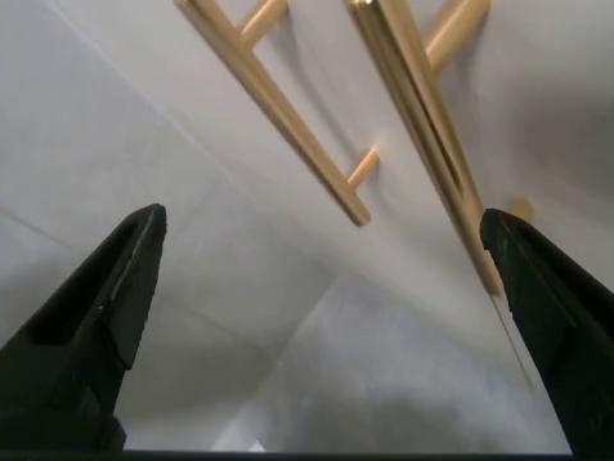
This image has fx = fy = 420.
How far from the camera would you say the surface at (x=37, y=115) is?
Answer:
That's 0.449 metres.
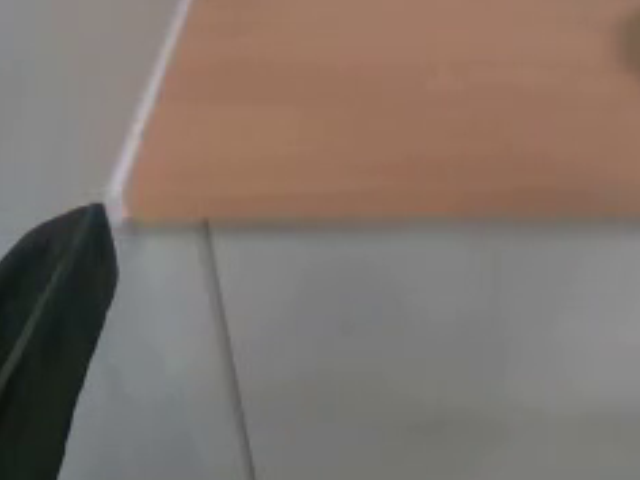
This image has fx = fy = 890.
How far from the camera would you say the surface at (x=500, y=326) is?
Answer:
That's 0.414 metres.
